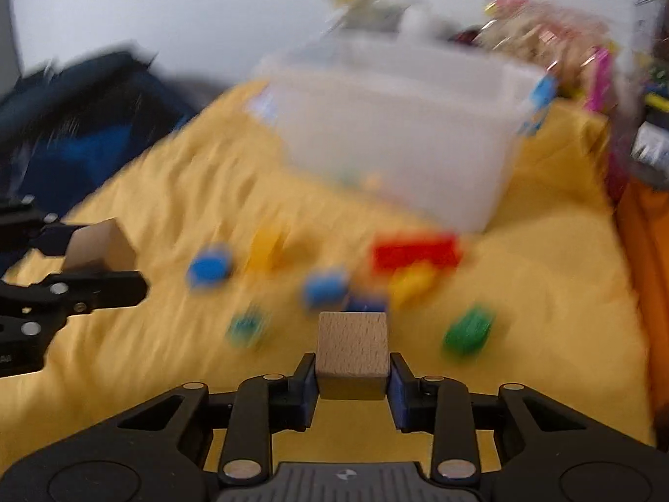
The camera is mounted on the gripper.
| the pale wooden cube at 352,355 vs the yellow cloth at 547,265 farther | the yellow cloth |
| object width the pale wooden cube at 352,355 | 2.5 centimetres |
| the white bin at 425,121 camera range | 26.7 centimetres |
